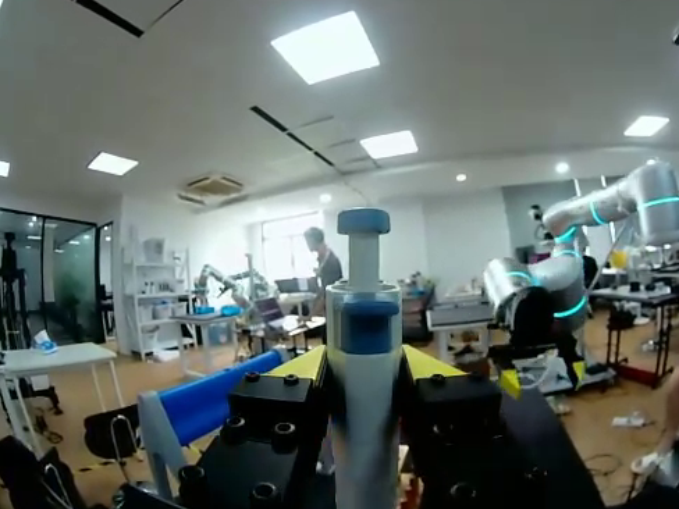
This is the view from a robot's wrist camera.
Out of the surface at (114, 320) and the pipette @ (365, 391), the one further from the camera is the surface at (114, 320).
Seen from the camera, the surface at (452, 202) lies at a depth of 5.25 m.
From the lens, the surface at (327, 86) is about 2.17 m away.
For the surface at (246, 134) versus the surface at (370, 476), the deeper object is the surface at (246, 134).
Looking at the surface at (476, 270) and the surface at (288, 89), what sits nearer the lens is the surface at (288, 89).
